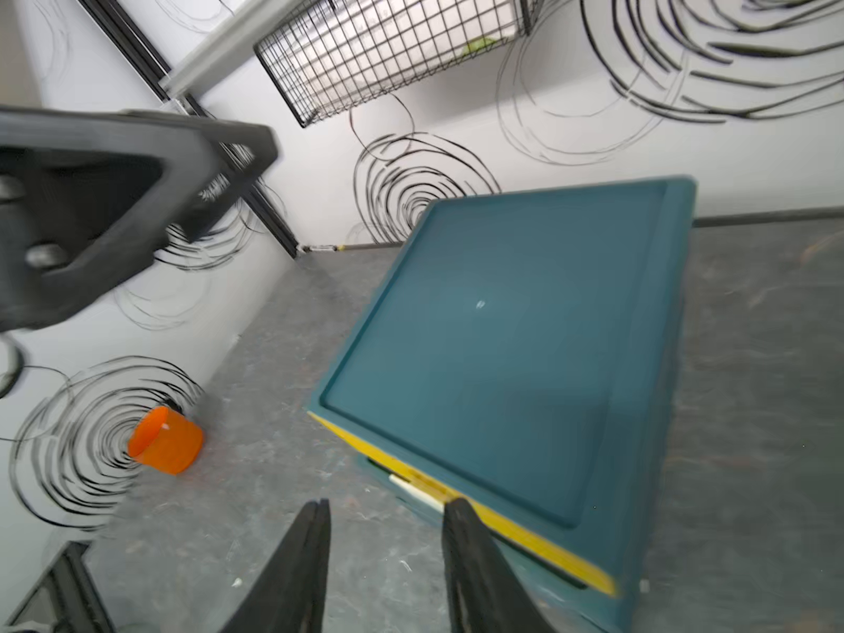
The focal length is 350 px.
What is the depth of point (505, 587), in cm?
6.4
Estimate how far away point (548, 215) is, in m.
0.238
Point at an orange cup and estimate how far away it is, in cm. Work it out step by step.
Pixel: (164, 439)
Edge pixels: (137, 426), (196, 457)
Size in the image = sqrt((196 - 137)^2 + (457 - 426)^2) = 67 px
True size: about 11.6 cm
Distance = focal length * true size / size in the image = 350 * 11.6 / 67 = 60.6 cm
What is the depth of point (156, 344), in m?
0.751
